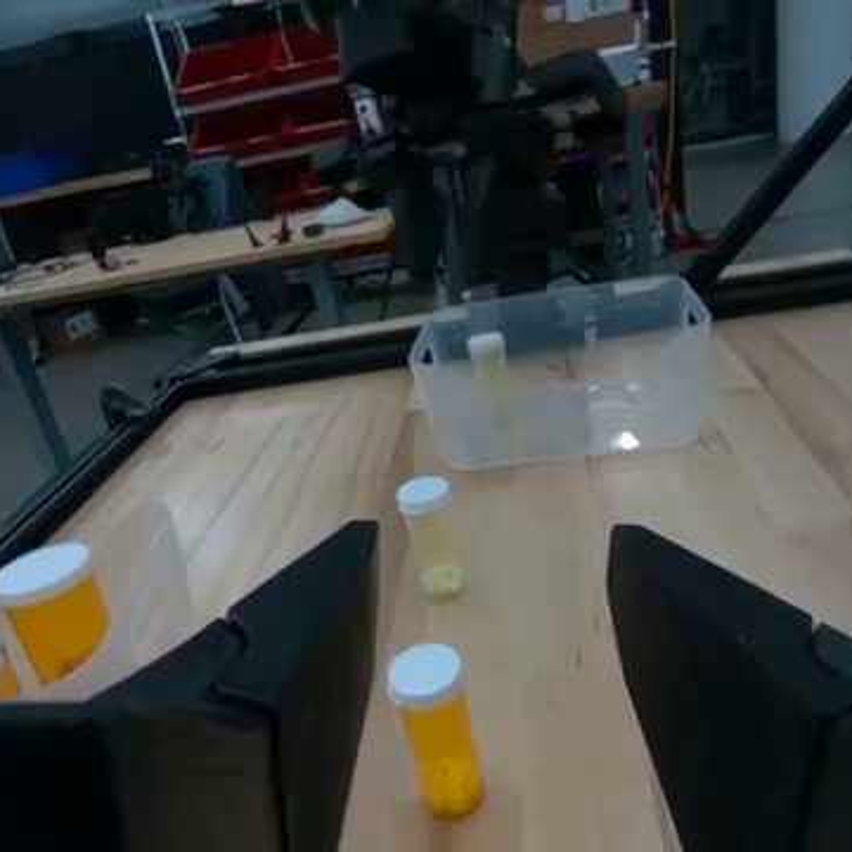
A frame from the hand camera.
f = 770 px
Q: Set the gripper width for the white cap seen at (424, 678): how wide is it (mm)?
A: Just about 25 millimeters.
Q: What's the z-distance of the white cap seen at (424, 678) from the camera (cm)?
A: Depth: 26 centimeters.
